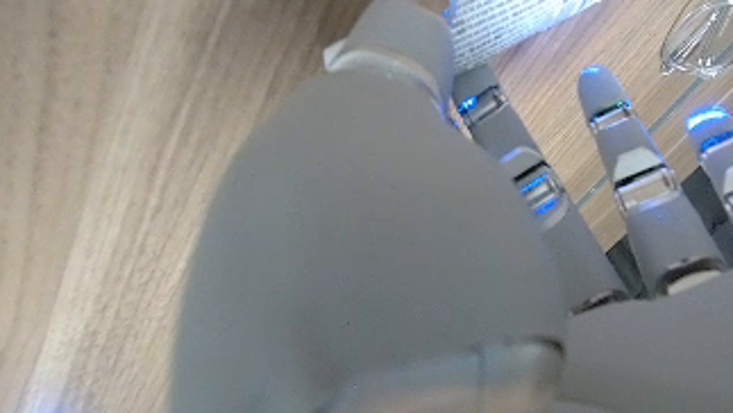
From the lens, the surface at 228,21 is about 13.1 cm away.
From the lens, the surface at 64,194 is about 15.3 cm away.
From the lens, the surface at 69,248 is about 16.9 cm away.
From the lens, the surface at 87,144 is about 14.3 cm away.
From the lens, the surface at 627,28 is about 21.9 cm away.
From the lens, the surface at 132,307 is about 20.9 cm away.
